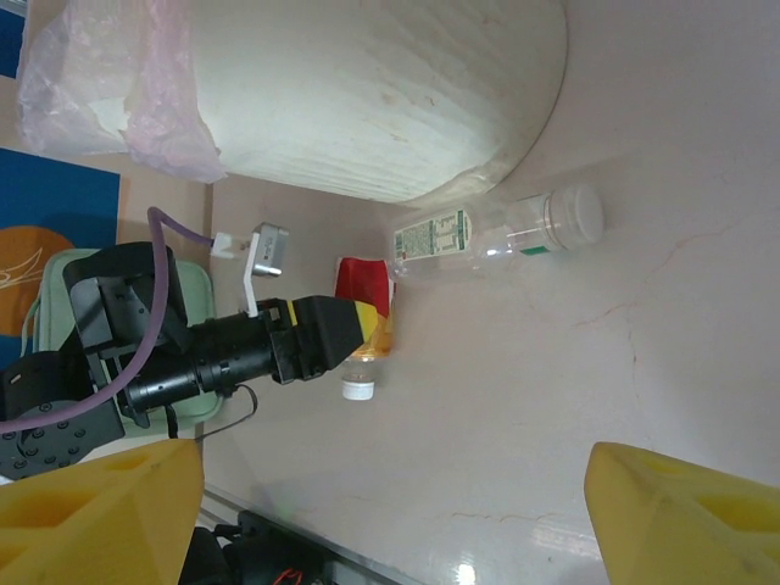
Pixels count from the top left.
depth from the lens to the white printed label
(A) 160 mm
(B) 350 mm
B
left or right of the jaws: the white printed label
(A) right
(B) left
A
